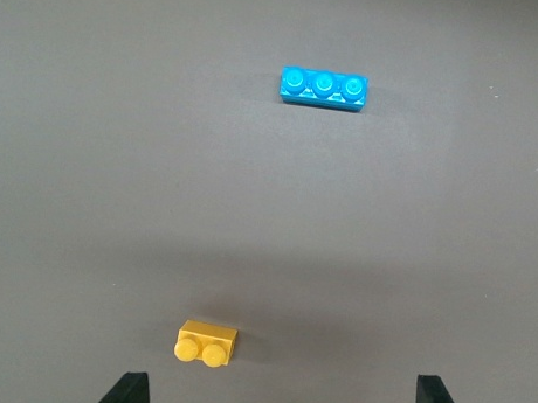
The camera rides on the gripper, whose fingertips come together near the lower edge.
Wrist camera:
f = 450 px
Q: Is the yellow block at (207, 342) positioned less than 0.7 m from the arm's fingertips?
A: Yep.
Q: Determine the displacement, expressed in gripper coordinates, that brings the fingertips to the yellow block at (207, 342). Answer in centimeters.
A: left by 11.1; down by 11.6; forward by 34.4
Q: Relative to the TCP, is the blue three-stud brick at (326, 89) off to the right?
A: Yep.
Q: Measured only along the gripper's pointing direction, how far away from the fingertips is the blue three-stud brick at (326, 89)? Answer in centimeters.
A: 33.9
